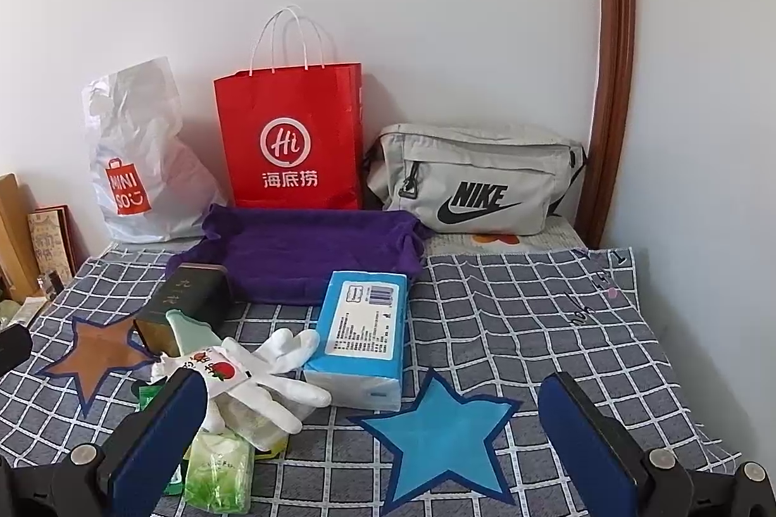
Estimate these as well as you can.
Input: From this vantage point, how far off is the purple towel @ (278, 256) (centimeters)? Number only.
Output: 59.5
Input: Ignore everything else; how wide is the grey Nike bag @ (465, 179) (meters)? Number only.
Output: 0.175
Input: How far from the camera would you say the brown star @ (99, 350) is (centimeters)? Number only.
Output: 41.2
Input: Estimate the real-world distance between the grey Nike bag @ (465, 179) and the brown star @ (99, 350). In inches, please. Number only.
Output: 23.6
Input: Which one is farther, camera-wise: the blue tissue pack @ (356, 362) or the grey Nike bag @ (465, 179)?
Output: grey Nike bag
